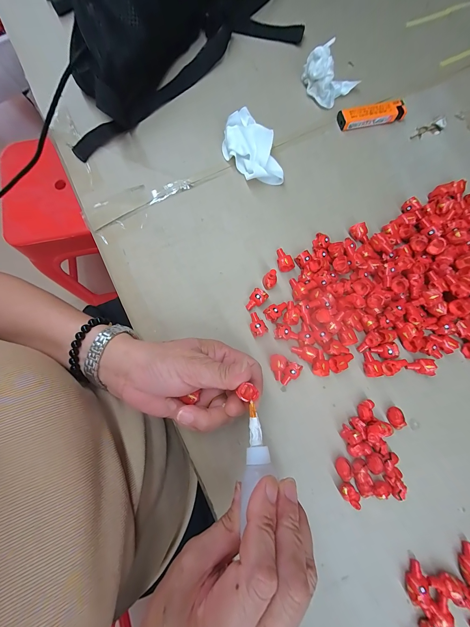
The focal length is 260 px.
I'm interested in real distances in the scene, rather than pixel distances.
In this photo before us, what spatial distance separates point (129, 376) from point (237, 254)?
0.555 feet

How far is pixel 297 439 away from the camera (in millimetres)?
254

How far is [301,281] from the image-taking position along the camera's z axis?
27.2 centimetres

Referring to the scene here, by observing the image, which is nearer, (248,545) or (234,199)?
(248,545)

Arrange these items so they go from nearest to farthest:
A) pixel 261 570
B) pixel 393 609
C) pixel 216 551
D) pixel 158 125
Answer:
pixel 261 570
pixel 216 551
pixel 393 609
pixel 158 125

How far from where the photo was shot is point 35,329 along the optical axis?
9.90 inches

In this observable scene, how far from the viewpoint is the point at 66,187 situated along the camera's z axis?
60.1 centimetres

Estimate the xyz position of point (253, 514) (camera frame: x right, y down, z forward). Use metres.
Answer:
(0.010, 0.115, 0.146)

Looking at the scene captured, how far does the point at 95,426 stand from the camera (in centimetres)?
22.2

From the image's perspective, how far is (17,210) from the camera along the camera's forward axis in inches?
23.12

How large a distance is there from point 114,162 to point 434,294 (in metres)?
0.385

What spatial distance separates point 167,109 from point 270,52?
162 millimetres

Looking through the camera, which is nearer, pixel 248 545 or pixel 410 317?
pixel 248 545

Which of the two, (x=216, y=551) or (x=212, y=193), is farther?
(x=212, y=193)

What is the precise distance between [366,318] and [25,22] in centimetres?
76.9

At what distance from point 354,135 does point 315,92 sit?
2.91 inches

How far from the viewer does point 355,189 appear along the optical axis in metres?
0.303

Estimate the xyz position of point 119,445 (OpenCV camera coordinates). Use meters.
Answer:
(-0.118, 0.134, 0.260)

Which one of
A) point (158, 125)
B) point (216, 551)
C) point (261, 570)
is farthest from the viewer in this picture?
point (158, 125)

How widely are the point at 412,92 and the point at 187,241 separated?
0.367 metres

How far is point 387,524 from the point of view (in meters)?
0.238

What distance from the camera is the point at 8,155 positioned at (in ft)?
2.006

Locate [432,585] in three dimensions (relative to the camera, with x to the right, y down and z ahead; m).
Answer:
(0.174, 0.239, 0.225)
